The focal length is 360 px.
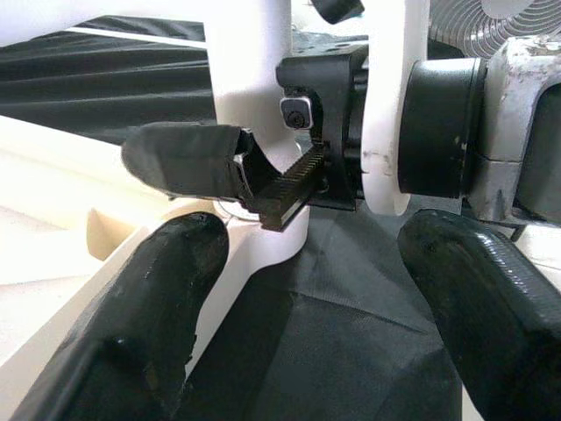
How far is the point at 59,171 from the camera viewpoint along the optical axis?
24.6 centimetres

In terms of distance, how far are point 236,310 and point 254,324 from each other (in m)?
0.01

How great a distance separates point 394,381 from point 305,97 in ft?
0.44

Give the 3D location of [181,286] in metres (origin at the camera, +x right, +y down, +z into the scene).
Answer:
(-0.020, 0.015, 0.073)

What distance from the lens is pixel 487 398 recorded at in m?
0.07

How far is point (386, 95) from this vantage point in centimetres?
9.5

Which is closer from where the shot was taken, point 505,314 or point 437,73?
point 505,314

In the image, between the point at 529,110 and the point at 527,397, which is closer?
the point at 527,397

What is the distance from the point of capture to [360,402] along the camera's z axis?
15.9cm

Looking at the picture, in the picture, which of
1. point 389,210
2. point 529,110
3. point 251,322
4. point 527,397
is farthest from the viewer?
point 251,322

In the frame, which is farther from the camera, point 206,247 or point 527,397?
point 206,247

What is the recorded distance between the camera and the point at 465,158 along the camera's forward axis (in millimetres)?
95

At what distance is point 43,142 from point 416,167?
9.74 inches

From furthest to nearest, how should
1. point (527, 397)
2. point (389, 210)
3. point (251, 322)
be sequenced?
1. point (251, 322)
2. point (389, 210)
3. point (527, 397)

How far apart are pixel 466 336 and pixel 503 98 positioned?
0.06 metres

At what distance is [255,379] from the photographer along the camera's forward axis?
0.17 m

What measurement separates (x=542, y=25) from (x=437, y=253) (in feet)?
1.60

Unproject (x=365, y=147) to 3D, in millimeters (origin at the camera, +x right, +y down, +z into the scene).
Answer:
(24, -18, 101)

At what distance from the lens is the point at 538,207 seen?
8.9 cm

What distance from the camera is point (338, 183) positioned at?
11.9 cm

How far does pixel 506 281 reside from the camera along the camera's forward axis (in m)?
0.06

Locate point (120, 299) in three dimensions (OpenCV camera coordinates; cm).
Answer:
(-2.8, 1.5, 6.2)

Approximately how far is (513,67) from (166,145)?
0.302 feet
